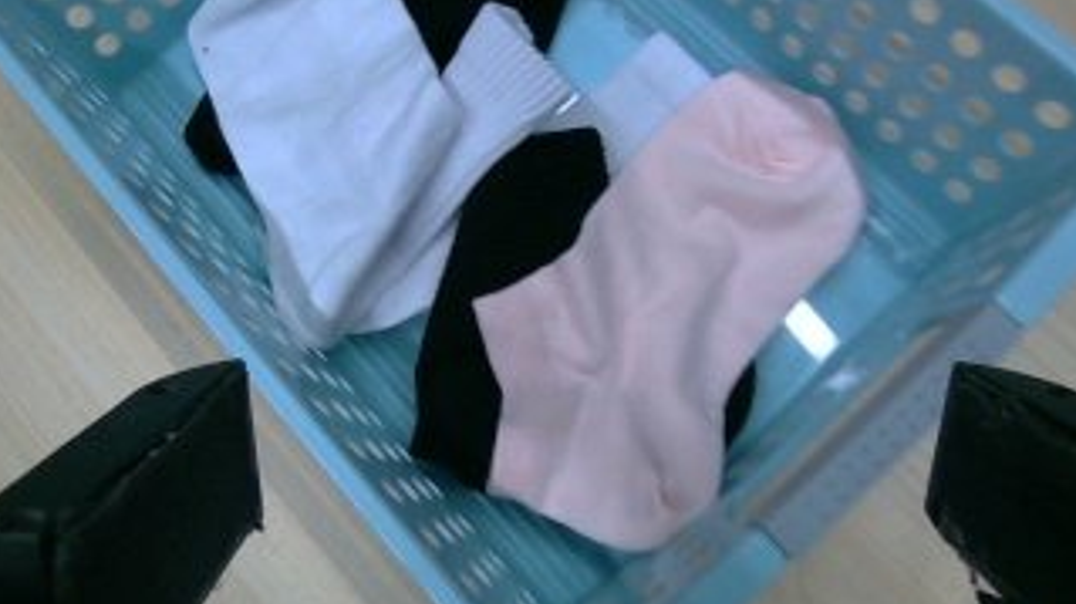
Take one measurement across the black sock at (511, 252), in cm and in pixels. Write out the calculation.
True size ≈ 12.1 cm
Edge pixels: (428, 461), (560, 132)
Size in the image = √((560 − 428)² + (461 − 132)²) = 354 px
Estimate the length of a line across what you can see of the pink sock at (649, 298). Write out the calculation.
True size ≈ 16.4 cm
Edge pixels: (538, 508), (765, 82)
Size in the image = √((765 − 538)² + (508 − 82)²) = 483 px
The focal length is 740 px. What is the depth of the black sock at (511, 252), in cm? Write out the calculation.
Distance from the camera = focal length × true size / size in the image = 740 × 12.1 / 354 = 25.3 cm
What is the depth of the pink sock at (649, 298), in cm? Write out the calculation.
Distance from the camera = focal length × true size / size in the image = 740 × 16.4 / 483 = 25.1 cm
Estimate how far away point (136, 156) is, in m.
0.24
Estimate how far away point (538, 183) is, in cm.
24.4
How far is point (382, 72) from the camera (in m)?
0.26
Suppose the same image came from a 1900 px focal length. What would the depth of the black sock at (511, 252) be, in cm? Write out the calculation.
Distance from the camera = focal length × true size / size in the image = 1900 × 12.1 / 354 = 64.9 cm
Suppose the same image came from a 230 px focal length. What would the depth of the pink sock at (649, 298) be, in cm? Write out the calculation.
Distance from the camera = focal length × true size / size in the image = 230 × 16.4 / 483 = 7.8 cm
